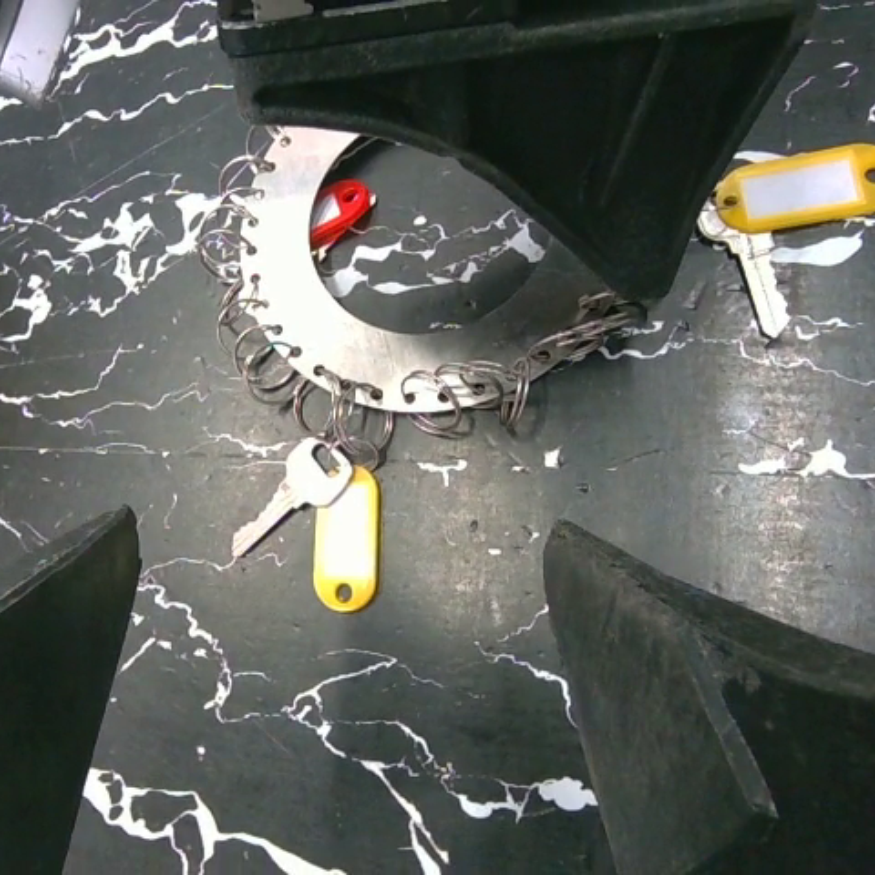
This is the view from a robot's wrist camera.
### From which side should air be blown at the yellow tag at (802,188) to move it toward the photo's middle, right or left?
right

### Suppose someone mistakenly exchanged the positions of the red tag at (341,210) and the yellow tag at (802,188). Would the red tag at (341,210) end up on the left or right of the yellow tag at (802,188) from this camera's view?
right

